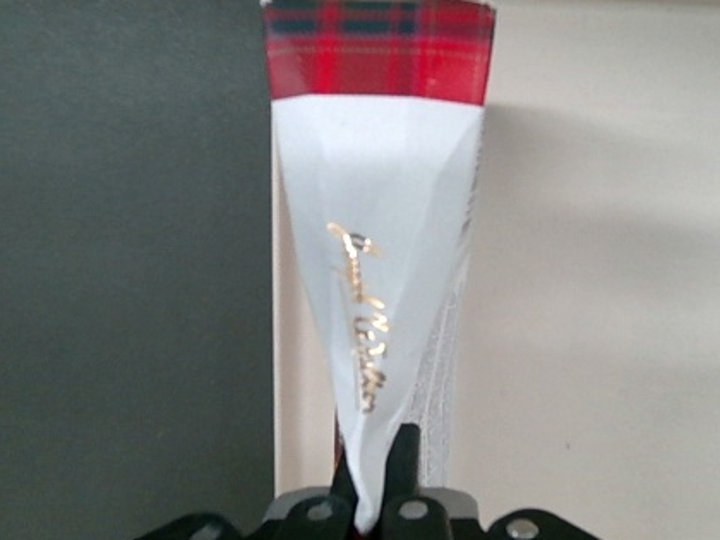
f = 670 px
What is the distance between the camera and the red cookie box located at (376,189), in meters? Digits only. 0.124
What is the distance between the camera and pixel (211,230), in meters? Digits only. 0.295
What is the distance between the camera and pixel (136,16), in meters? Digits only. 0.278
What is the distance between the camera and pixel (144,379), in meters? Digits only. 0.312
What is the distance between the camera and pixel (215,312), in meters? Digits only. 0.303
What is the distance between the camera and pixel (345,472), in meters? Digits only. 0.136
